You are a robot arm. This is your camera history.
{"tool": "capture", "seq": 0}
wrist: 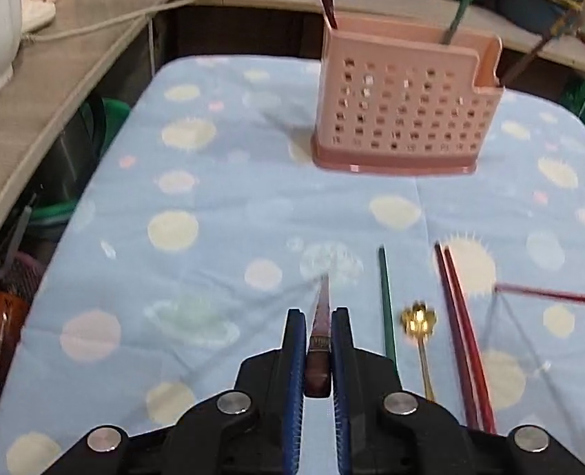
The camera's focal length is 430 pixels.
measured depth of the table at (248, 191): 15.7 inches
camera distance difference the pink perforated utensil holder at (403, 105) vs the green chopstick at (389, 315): 2.2 inches
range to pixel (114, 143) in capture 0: 17.2 inches
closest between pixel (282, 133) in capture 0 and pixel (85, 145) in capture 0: pixel (282, 133) in capture 0
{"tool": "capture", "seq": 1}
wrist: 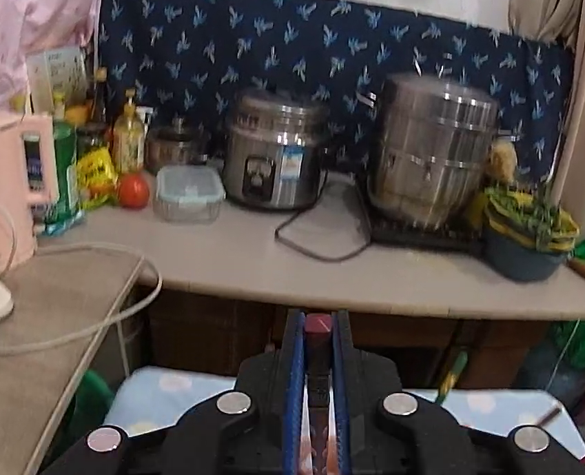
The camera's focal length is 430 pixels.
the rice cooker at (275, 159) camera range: 36.7 inches
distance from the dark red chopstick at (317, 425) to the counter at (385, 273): 29.3 inches
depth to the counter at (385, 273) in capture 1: 33.0 inches
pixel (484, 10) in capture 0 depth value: 33.3 inches
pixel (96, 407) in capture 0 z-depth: 9.9 inches
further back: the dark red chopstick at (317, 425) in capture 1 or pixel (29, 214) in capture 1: pixel (29, 214) in capture 1
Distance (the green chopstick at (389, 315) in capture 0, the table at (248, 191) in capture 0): 6.9 inches
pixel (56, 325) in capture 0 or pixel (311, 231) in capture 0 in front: pixel (56, 325) in capture 0
